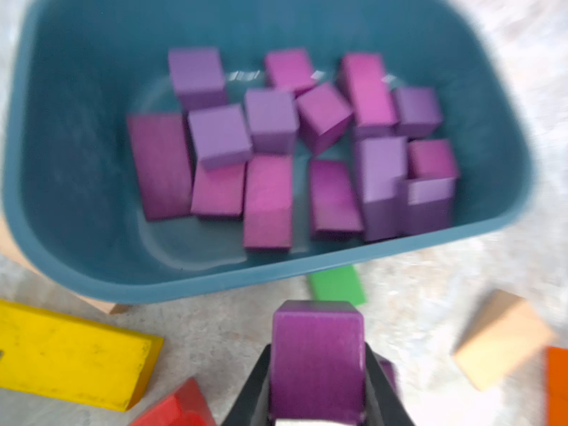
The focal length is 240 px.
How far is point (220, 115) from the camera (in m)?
0.140
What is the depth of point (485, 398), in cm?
15.7
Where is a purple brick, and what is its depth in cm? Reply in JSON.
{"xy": [317, 369], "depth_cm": 7.5}
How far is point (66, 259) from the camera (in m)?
0.083
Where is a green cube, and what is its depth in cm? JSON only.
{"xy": [334, 284], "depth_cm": 14.2}
